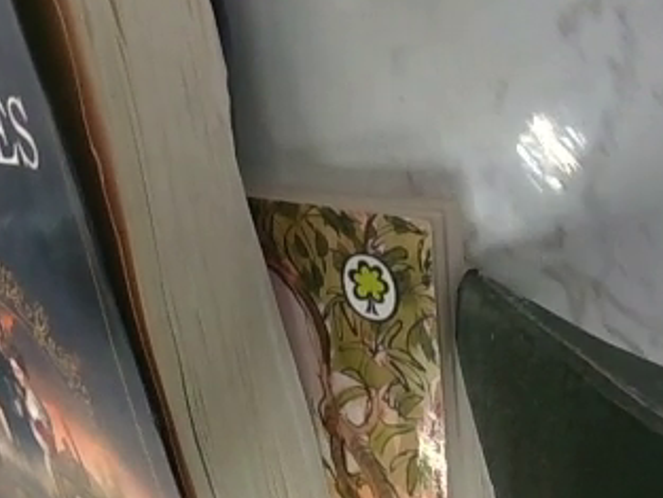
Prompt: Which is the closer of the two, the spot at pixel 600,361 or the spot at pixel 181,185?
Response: The spot at pixel 600,361.

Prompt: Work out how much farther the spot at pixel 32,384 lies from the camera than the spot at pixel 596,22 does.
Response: Approx. 5.5 cm.

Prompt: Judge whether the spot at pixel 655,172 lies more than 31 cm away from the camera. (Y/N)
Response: N.

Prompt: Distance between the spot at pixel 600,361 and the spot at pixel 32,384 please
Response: Approx. 12.7 cm.

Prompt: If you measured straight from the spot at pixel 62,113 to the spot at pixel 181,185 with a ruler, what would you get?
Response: Approx. 2.3 cm.

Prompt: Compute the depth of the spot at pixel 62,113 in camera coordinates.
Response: Approx. 13.1 cm.

